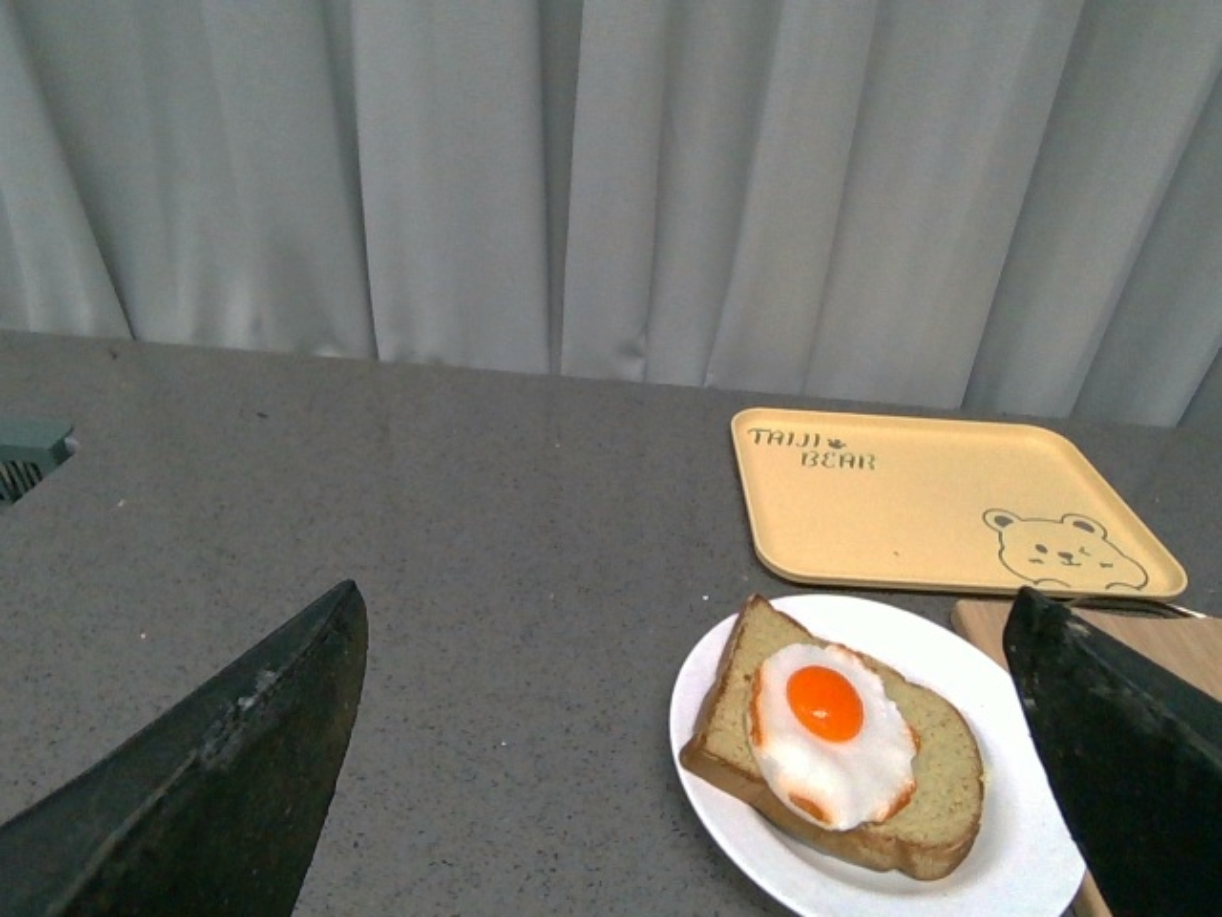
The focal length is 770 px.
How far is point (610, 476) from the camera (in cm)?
62.7
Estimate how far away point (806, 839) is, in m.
0.35
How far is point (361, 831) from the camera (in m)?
0.36
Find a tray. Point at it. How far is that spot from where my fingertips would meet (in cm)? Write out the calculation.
Where the fingertips would meet: pixel (676, 630), depth ≈ 10.2 cm
Tray: pixel (860, 497), depth ≈ 62.2 cm
Ahead = object depth − fingertip depth = 62.2 − 10.2 = 52.0 cm
Right of the fingertips ≈ 19.5 cm
Down from the fingertips ≈ 0.1 cm
Total distance = √(ahead² + right² + down²) = √(52.0² + 19.5² + 0.1²) = 55.5 cm
